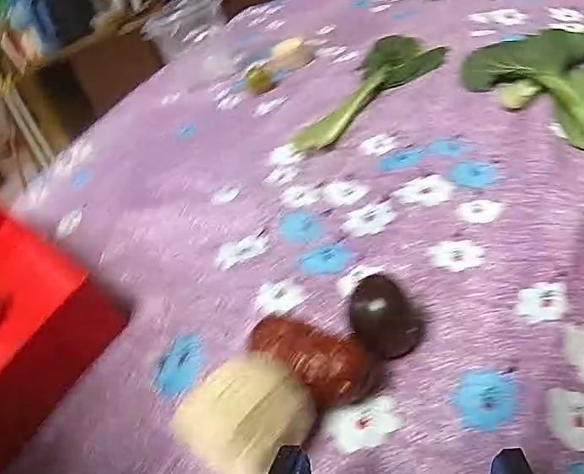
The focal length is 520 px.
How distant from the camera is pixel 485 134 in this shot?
25.6 centimetres

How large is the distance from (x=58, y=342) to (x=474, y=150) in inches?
8.61

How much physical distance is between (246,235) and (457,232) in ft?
0.34

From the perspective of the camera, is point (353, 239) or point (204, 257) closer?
point (353, 239)

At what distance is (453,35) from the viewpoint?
386 millimetres

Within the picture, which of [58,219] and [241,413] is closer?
[241,413]

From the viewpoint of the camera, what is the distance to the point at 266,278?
0.23 meters

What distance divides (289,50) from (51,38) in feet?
5.00

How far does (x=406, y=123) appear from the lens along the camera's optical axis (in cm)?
29.1

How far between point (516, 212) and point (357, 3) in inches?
16.84

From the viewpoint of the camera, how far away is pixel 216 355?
0.20 metres

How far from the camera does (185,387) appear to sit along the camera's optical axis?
196 mm

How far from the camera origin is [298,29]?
536 mm

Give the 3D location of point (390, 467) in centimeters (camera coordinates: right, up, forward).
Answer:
(2.8, -6.8, 13.9)

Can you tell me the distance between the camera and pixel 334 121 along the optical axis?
31.3 centimetres

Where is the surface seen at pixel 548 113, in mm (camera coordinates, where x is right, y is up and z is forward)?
(135, 72, 252)

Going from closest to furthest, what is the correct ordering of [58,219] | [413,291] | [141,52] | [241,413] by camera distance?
[241,413], [413,291], [58,219], [141,52]
